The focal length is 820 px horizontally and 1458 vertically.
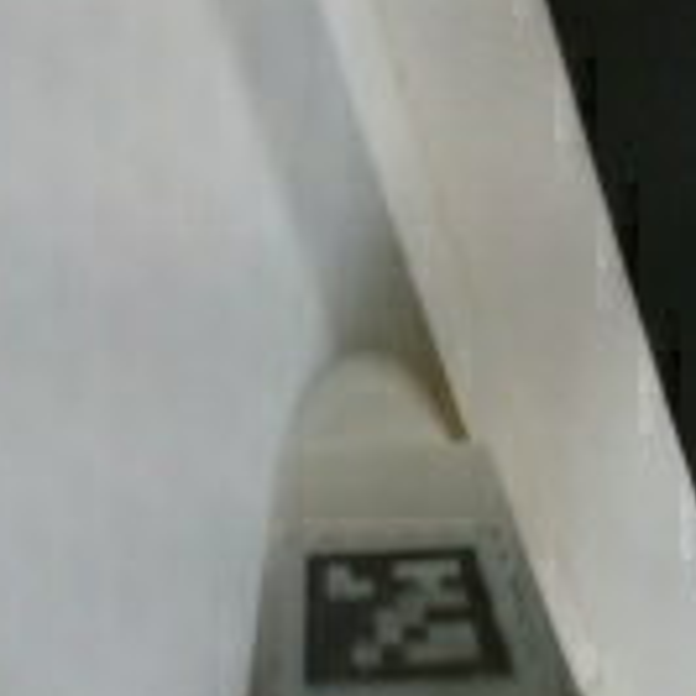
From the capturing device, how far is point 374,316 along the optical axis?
0.483 ft

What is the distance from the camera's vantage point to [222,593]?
151 millimetres

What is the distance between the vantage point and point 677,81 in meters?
0.15

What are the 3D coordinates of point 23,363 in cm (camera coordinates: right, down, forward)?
(-5.7, 0.2, 14.7)

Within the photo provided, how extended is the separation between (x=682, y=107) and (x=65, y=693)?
12.7 centimetres

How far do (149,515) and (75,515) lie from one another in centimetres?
1.3

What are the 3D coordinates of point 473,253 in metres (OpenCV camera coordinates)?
(0.018, -0.008, 0.121)

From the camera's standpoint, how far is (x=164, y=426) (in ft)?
0.49

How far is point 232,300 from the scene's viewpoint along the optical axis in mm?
147

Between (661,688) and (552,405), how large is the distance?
3.2 cm

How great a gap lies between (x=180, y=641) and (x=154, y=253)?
4.0 centimetres

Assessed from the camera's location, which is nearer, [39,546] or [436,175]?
[436,175]

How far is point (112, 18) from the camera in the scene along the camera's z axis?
0.466 ft

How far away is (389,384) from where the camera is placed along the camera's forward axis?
0.451ft

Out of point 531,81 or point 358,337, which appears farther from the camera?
point 358,337

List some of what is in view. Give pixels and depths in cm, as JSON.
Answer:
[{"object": "leg", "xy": [536, 253], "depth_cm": 12.1}]

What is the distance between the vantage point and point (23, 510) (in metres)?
0.15
